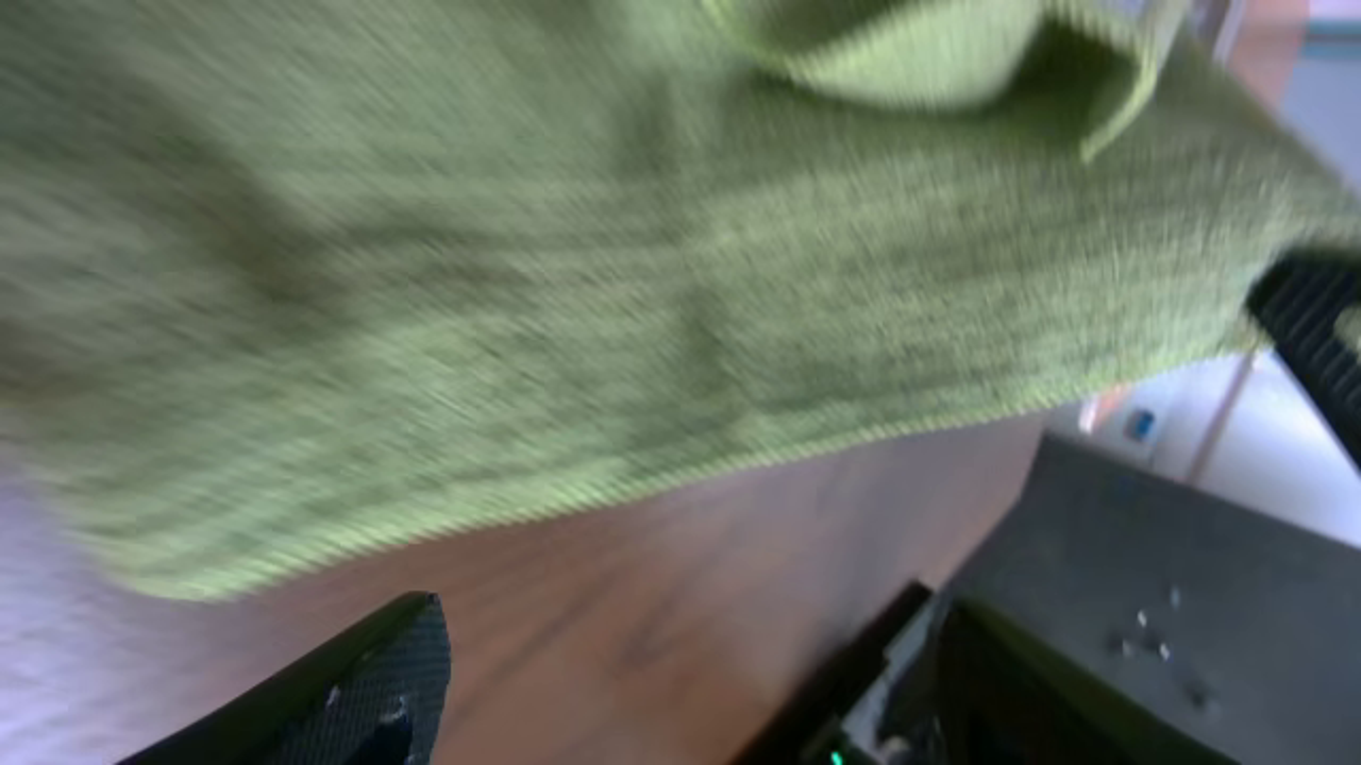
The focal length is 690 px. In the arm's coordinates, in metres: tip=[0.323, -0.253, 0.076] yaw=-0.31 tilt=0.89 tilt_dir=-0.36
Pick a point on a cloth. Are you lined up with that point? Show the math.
Cloth: pixel (471, 264)
Going straight down, the gripper lands at: (364, 420)
Error right in the picture ≈ 0.024 m
Error up in the picture ≈ 0.029 m
Picture right, in the arm's axes = (cos(yaw), sin(yaw)) = (cos(-0.31), sin(-0.31)) = (0.952, -0.305)
Picture up, in the arm's axes = (-sin(yaw), cos(yaw)) = (0.305, 0.952)
Move = error right * picture right + error up * picture up = 0.024 * (0.952, -0.305) + 0.029 * (0.305, 0.952) = (0.032, 0.020) m
New position = tip + move = (0.323, -0.253) + (0.032, 0.020) = (0.355, -0.233) m
Length of the move = sqrt(0.032^2 + 0.020^2) = 0.038 m
Lined up (within 0.02 m)? 0.038 >= 0.02, so no
